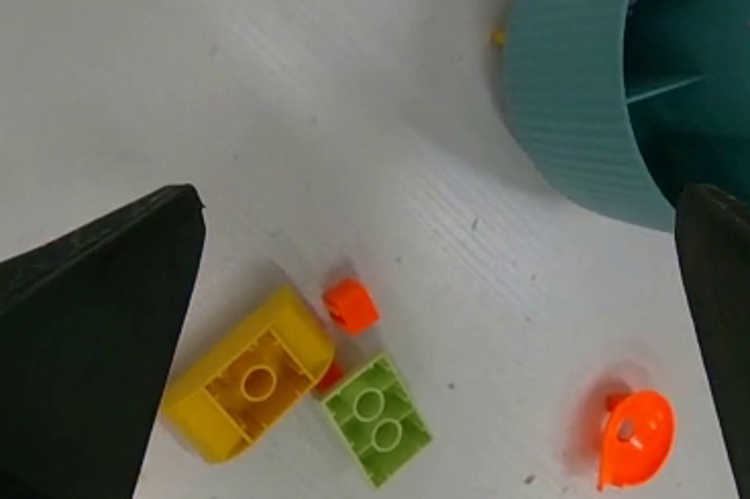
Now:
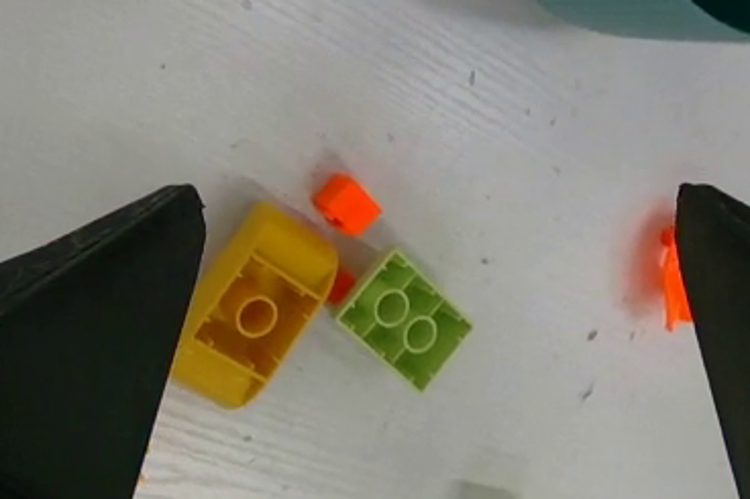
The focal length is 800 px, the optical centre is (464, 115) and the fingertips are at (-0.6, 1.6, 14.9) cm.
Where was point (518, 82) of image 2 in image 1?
[512, 237]
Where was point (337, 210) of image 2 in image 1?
[342, 308]
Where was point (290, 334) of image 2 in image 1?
[281, 406]
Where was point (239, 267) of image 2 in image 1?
[256, 337]
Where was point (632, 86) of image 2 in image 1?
[605, 262]
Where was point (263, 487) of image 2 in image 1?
out of view
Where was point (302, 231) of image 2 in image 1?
[311, 320]
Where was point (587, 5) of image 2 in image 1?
[579, 179]
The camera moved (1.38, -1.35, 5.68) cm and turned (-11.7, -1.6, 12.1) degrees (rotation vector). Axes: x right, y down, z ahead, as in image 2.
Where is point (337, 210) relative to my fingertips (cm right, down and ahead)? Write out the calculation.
In image 1: (342, 308)
Lens distortion: small
Without the rotation = (342, 308) rotated by (11.7, 1.6, -12.1) degrees = (393, 160)
Disparity in x = 393 − 337 = 56 px
Pixels from centre = 393 − 464 = -71 px
Depth = (focal length × move right − pixels from centre × move ahead) ÷ disparity = (800 × 1.38 − (-71) × 5.68) ÷ 56 = (1104 − (-403.28)) ÷ 56 = 1507.28 ÷ 56 = 26.9 cm
Right of the camera = (x − centre x) × depth ÷ focal length = (337 − 464) × 26.9 ÷ 800 = -4.3 cm
Down from the camera = (y − centre y) × depth ÷ focal length = (210 − 115) × 26.9 ÷ 800 = 3.2 cm
Offset = (right, down, depth) − fingertips = (-4.3, 3.2, 26.9) − (-0.6, 1.6, 14.9) = (-3.7, 1.6, 12.0) cm
Would closing now pinch that exact spot? no
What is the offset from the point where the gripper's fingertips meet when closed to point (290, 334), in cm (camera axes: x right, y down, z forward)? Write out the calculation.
In image 1: (281, 406)
Lens distortion: small
Without the rotation = (281, 406) rotated by (11.7, 1.6, -12.1) degrees = (358, 259)
Disparity in y = 259 − 334 = -75 px
Pixels from centre = 259 − 115 = 144 px
Depth = (focal length × move down − pixels from centre × move ahead) ÷ disparity = (800 × (-1.35) − 144 × 5.68) ÷ (-75) = (-1080 − 817.92) ÷ (-75) = -1897.92 ÷ (-75) = 25.3 cm
Right of the camera = (x − centre x) × depth ÷ focal length = (290 − 464) × 25.3 ÷ 800 = -5.5 cm
Down from the camera = (y − centre y) × depth ÷ focal length = (334 − 115) × 25.3 ÷ 800 = 6.9 cm
Offset = (right, down, depth) − fingertips = (-5.5, 6.9, 25.3) − (-0.6, 1.6, 14.9) = (-4.9, 5.3, 10.4) cm
Would closing now pinch that exact spot? no
